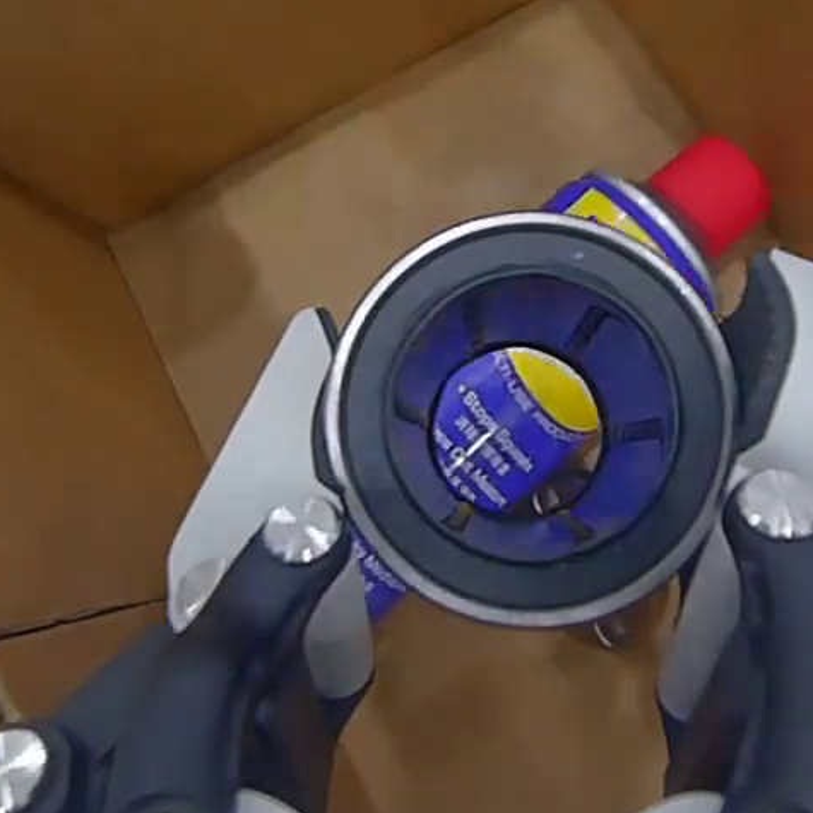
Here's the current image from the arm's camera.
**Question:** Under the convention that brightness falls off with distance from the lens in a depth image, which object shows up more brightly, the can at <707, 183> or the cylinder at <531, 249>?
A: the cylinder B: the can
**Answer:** A

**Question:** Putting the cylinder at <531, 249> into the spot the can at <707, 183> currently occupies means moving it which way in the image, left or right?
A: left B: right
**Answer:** B

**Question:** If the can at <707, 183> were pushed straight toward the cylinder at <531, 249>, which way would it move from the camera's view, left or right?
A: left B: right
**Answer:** A

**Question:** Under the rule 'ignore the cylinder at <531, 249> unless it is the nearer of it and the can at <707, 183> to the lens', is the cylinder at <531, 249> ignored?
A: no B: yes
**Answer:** A

